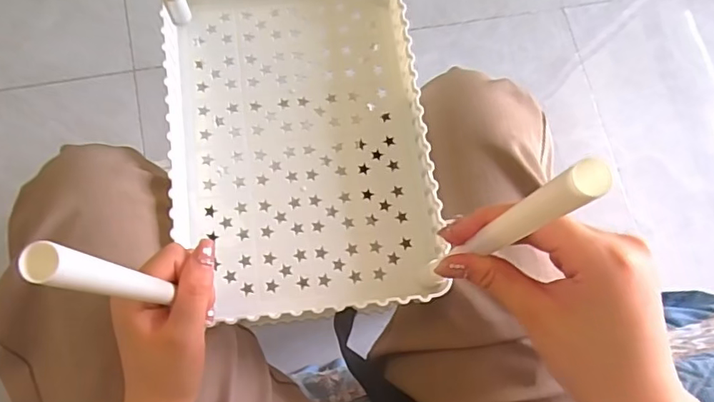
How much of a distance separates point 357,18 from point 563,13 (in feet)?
2.354

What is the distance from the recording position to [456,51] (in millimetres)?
1016

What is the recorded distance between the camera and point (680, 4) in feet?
3.578

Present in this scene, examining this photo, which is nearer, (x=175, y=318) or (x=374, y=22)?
(x=175, y=318)

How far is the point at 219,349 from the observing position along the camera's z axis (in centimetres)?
39.1

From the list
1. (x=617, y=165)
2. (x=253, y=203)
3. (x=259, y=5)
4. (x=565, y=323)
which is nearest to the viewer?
(x=565, y=323)

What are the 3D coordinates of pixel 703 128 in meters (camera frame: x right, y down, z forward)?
(0.629, -0.133, 1.026)

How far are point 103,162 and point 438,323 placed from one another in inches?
11.16

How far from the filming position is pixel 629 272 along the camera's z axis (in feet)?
0.787

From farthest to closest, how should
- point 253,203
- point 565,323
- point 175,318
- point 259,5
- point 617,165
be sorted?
point 617,165 > point 259,5 > point 253,203 > point 175,318 > point 565,323

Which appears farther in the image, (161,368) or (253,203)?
(253,203)

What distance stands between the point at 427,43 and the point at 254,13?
0.610 metres

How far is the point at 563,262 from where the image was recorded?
250 mm

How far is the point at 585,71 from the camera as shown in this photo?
1.033 metres

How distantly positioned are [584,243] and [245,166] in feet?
0.877

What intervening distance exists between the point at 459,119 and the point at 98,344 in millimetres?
313

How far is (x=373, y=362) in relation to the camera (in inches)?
19.38

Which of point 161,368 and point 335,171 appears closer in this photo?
point 161,368

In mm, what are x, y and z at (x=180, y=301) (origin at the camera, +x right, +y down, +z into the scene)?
(-101, 57, 295)

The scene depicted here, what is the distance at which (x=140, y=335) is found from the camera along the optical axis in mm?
296

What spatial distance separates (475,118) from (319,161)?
12.8cm

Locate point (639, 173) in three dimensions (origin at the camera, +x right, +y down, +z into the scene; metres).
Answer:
(0.530, -0.053, 1.053)

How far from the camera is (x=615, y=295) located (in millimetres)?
241
